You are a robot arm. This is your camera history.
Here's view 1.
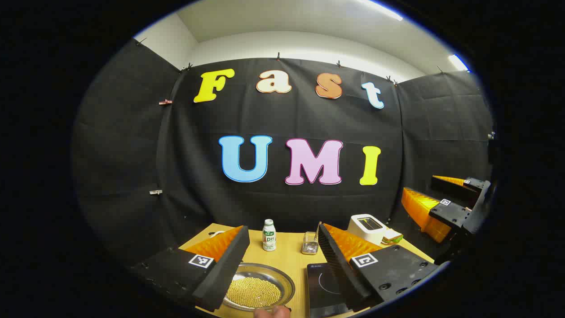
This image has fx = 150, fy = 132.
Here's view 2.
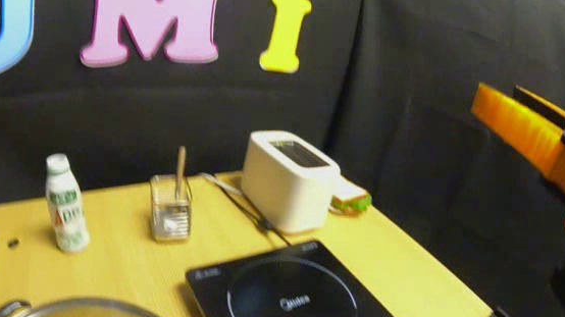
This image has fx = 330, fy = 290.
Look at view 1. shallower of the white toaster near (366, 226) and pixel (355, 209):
the white toaster near (366, 226)
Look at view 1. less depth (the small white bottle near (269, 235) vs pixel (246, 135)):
the small white bottle near (269, 235)
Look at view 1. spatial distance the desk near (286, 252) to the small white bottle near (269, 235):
5.5 inches
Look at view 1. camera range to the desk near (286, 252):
21.4 inches
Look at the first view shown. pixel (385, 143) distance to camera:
33.0 inches
